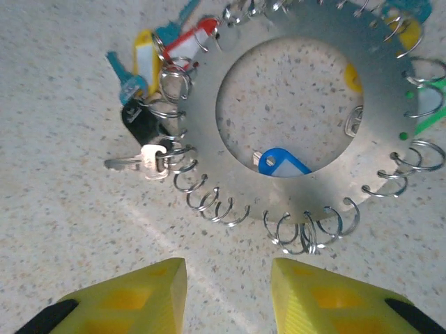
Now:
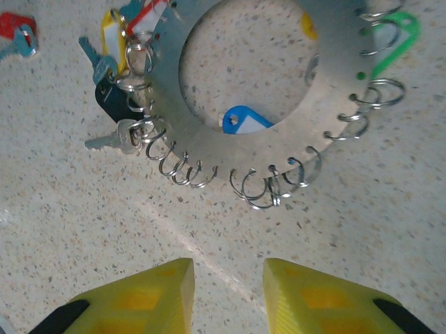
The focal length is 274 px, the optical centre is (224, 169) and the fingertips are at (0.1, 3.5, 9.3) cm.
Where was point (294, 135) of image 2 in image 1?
[332, 185]
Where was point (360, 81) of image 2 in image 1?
[402, 141]
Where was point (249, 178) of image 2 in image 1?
[283, 222]
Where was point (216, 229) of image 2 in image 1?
[240, 266]
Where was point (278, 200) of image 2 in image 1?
[314, 248]
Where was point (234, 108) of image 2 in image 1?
[272, 150]
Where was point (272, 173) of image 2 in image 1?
[306, 219]
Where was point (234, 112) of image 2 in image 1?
[272, 153]
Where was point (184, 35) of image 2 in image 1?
[224, 68]
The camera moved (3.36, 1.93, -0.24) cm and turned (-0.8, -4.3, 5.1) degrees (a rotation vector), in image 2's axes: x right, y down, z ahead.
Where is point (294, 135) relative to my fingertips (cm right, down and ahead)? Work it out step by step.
Match in image 1: (332, 185)
Lens distortion: small
Without the rotation = (332, 185) rotated by (0.8, 4.3, -5.1) degrees = (357, 171)
Shift in x = 357 - 294 = 63 px
Pixels from centre = 357 - 224 = 133 px
Depth = (focal length · move right - pixels from centre · move ahead) / shift = (274 · 3.36 - 133 · (-0.24)) / 63 = (920.64 - (-31.92)) / 63 = 952.56 / 63 = 15.1 cm
Right of the camera = (x - centre x) · depth / focal length = (294 - 224) · 15.1 / 274 = 3.9 cm
Down from the camera = (y - centre y) · depth / focal length = (135 - 169) · 15.1 / 274 = -1.9 cm
From the fingertips = (right, down, depth) - fingertips = (3.9, -1.9, 15.1) - (0.1, 3.5, 9.3) = (3.8, -5.4, 5.8) cm
Between the fingers? no
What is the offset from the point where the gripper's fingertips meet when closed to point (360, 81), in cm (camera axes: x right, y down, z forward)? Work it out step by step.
Match in image 1: (402, 141)
Lens distortion: small
Without the rotation = (402, 141) rotated by (0.8, 4.3, -5.1) degrees = (430, 118)
Shift in x = 430 - 360 = 70 px
Pixels from centre = 430 - 224 = 206 px
Depth = (focal length · move right - pixels from centre · move ahead) / shift = (274 · 3.36 - 206 · (-0.24)) / 70 = (920.64 - (-49.44)) / 70 = 970.08 / 70 = 13.9 cm
Right of the camera = (x - centre x) · depth / focal length = (360 - 224) · 13.9 / 274 = 6.9 cm
Down from the camera = (y - centre y) · depth / focal length = (81 - 169) · 13.9 / 274 = -4.5 cm
From the fingertips = (right, down, depth) - fingertips = (6.9, -4.5, 13.9) - (0.1, 3.5, 9.3) = (6.8, -8.0, 4.6) cm
Between the fingers? no
